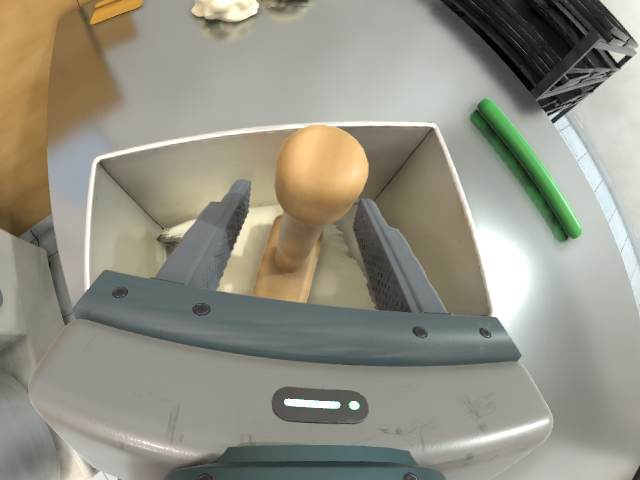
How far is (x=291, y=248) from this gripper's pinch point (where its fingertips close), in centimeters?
3.4

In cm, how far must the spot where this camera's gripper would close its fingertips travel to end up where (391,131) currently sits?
9.3

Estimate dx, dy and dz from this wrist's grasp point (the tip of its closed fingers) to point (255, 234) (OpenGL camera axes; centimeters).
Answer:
(-5.4, -1.9, -9.0)

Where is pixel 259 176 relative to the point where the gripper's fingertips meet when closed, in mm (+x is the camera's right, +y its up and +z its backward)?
(-41, 30, -43)

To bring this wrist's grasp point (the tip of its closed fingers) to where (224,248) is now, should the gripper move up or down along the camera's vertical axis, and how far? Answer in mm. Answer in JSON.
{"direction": "down", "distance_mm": 29}

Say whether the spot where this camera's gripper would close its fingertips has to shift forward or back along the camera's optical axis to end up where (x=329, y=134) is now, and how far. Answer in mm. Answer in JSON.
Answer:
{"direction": "back", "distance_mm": 93}

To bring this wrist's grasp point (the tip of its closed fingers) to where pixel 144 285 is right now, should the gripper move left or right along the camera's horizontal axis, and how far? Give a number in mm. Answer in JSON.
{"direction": "left", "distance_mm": 37}

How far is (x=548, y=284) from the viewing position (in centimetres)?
37.7

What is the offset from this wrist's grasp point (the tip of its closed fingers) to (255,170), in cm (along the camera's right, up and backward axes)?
(-4.2, 3.3, -3.2)

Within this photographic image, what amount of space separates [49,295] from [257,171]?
1261mm

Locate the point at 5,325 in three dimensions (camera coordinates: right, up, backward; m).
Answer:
(-0.990, -0.269, -0.533)

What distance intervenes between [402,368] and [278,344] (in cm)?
3.0

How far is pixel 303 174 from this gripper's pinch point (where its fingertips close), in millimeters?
100

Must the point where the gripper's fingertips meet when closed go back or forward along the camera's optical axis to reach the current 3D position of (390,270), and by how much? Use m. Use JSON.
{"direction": "back", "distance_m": 0.078}

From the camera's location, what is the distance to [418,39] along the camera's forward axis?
1.593ft

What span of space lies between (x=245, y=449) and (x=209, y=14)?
0.58 m

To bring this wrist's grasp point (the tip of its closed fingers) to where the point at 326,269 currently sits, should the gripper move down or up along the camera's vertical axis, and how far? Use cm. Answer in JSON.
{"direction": "down", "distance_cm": 5.4}

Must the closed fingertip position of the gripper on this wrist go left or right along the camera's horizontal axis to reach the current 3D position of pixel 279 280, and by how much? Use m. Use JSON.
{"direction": "left", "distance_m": 0.024}

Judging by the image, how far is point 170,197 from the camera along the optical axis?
245mm

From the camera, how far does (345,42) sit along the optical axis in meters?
0.44
